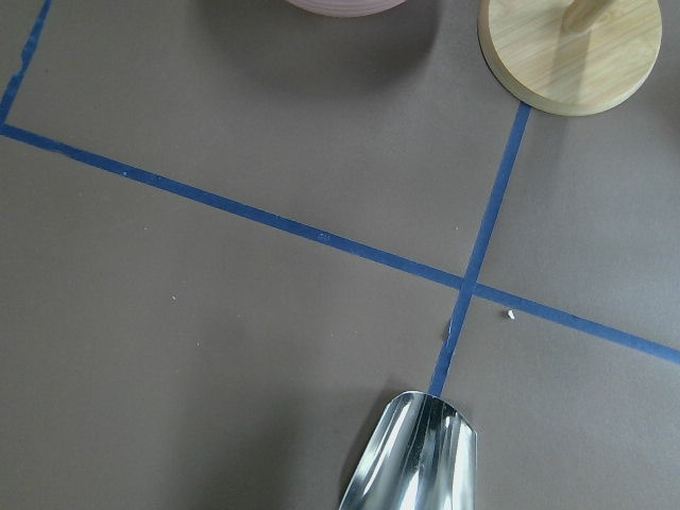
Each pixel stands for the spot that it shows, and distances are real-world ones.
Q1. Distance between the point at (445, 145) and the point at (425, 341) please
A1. 15.9 centimeters

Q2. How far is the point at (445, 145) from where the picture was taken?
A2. 40.0 centimeters

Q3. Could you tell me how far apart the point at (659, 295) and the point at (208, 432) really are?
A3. 36.9 centimeters

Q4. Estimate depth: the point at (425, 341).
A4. 38.3 centimeters

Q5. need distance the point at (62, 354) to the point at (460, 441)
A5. 30.9 centimeters

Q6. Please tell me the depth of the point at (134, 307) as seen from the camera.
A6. 38.1 centimeters

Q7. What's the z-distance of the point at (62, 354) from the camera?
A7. 37.6 centimeters

